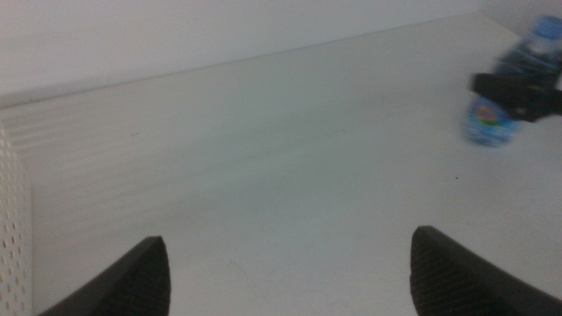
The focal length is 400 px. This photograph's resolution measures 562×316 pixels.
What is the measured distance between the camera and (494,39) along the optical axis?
75.0 cm

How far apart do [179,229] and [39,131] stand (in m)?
0.265

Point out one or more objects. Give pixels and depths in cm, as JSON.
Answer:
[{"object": "bottle", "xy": [491, 124], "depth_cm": 48.8}]

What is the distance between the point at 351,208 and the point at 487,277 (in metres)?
0.377

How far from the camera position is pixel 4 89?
54.8 centimetres

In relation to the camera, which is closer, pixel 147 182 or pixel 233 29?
pixel 147 182

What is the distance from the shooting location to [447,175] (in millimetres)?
500

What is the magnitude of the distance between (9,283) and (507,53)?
0.559 metres

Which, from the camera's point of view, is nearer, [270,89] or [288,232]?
[288,232]

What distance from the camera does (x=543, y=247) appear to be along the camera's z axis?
0.428m

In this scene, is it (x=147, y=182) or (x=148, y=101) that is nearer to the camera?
(x=147, y=182)

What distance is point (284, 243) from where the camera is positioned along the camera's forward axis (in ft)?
1.385

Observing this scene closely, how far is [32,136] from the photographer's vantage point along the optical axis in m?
0.528

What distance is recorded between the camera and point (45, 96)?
0.579m

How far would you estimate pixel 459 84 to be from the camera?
64.4 cm

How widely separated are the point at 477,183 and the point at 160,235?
379 millimetres

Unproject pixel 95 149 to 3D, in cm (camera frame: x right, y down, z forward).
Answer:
(-24.5, -1.4, 51.4)

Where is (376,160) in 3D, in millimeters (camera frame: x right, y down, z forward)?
(118, 0, 516)
